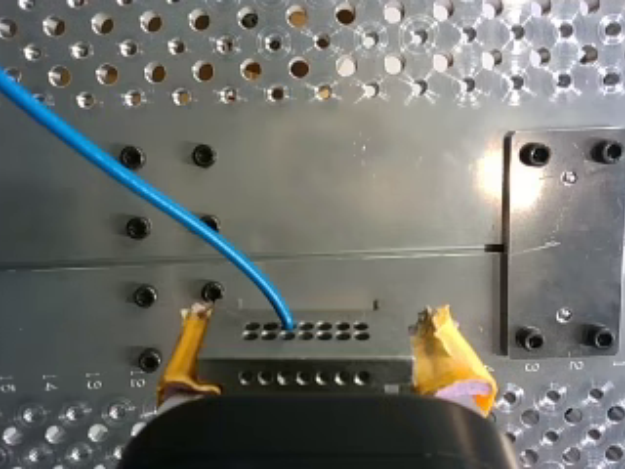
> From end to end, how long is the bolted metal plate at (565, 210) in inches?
I'd put the bolted metal plate at (565, 210) at 4 inches.
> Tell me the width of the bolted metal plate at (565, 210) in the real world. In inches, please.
Looks like 2 inches.
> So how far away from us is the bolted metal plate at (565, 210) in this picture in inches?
It's about 10 inches away.
